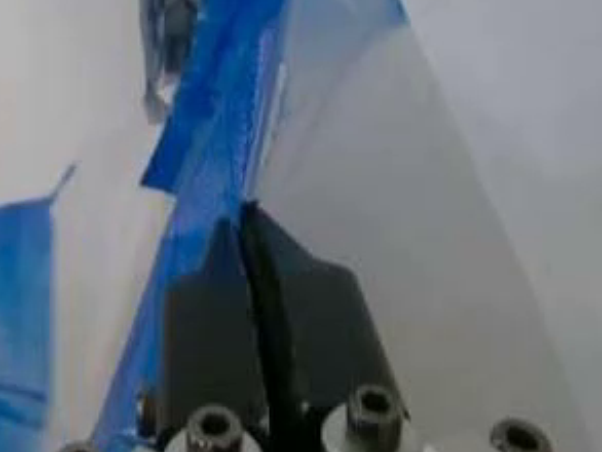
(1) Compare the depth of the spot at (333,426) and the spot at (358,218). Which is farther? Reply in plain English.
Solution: The spot at (358,218) is farther.
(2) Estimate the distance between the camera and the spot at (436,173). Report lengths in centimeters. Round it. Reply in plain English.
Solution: 40cm, roughly.
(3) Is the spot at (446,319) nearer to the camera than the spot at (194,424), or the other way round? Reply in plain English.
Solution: The spot at (194,424) is closer.
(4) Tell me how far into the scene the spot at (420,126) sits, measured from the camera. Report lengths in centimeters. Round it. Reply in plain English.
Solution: Close to 40cm.
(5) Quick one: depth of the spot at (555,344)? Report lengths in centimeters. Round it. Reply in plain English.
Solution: It's roughly 40cm from the lens.
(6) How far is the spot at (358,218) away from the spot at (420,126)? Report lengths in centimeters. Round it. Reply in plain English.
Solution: Roughly 6cm in a straight line.
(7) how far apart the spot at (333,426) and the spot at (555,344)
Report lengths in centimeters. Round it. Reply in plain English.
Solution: Straight line: 33cm.
